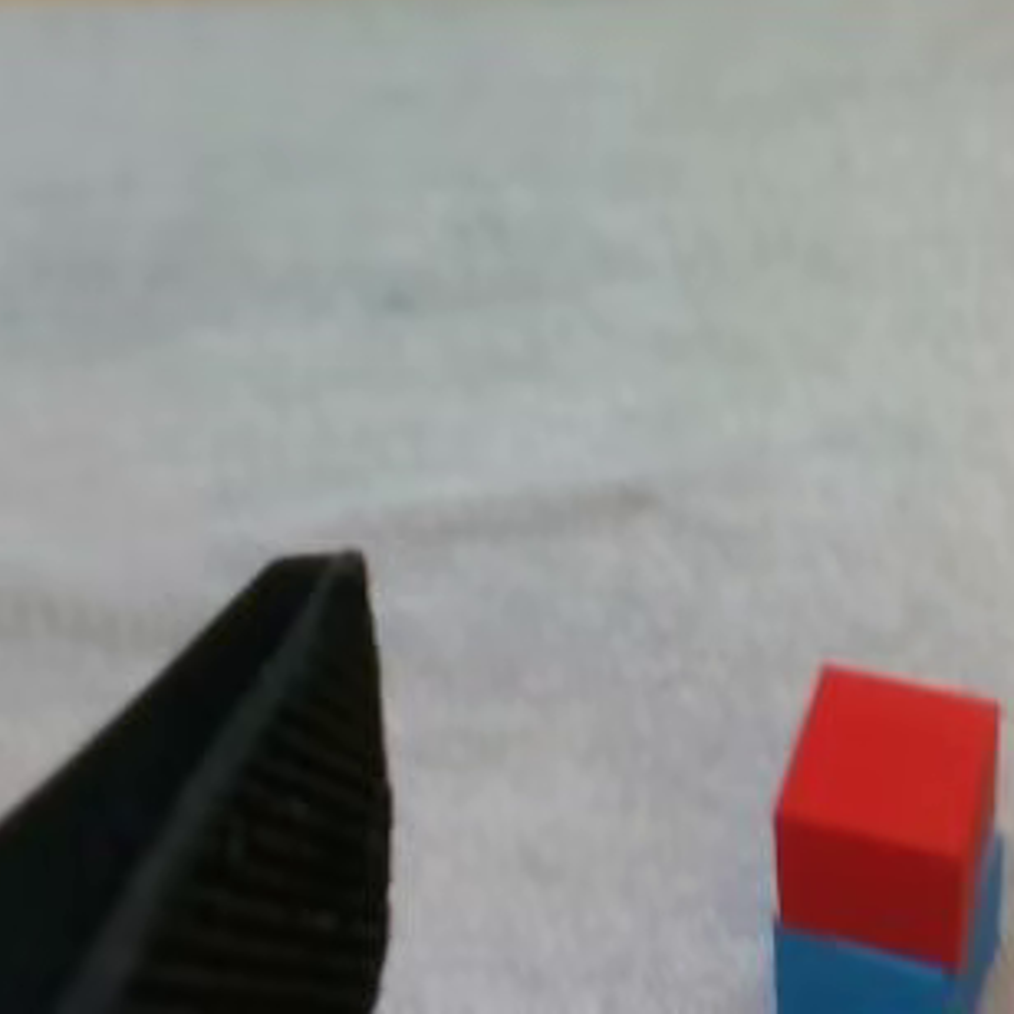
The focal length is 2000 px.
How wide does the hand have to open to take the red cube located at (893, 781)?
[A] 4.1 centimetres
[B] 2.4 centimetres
A
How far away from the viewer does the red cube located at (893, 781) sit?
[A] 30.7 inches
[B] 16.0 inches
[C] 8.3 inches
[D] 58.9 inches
B
